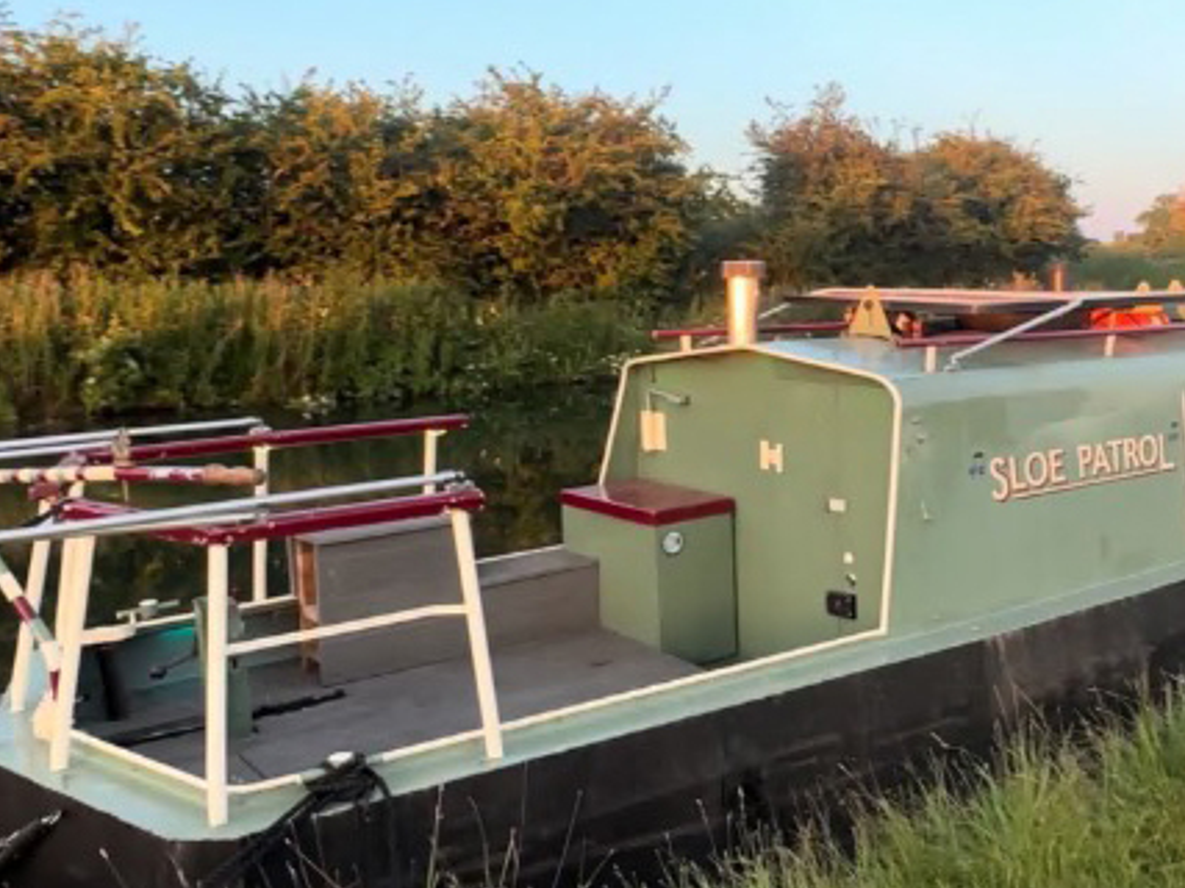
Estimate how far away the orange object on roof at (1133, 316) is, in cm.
702.7
